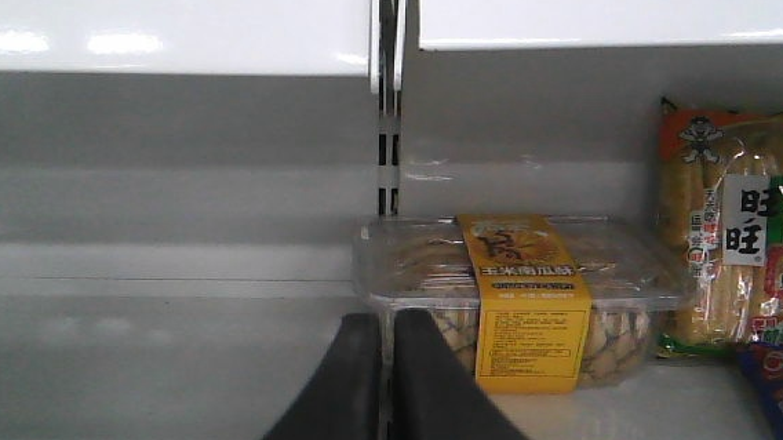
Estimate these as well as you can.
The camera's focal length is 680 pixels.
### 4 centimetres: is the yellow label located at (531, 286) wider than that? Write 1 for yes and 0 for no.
1

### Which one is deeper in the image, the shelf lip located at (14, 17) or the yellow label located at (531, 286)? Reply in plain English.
Between the yellow label located at (531, 286) and the shelf lip located at (14, 17), the one lying at greater depth is the yellow label.

